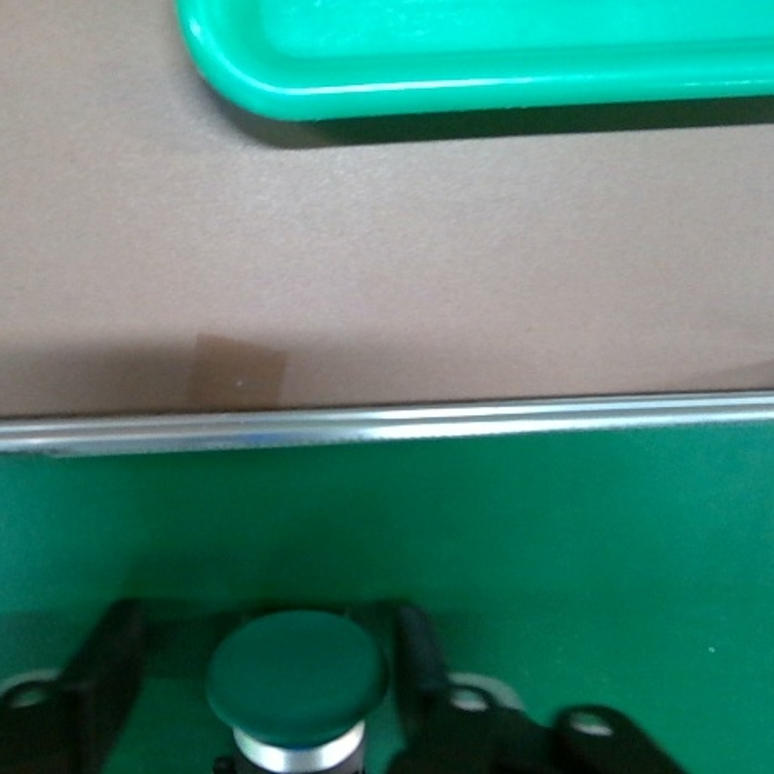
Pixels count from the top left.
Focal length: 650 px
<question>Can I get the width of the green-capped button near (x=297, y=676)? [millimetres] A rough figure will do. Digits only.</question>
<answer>36</answer>
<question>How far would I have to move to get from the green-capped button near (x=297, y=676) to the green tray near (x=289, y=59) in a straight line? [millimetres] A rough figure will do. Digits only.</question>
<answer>162</answer>
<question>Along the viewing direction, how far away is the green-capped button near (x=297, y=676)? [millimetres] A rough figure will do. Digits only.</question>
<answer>131</answer>
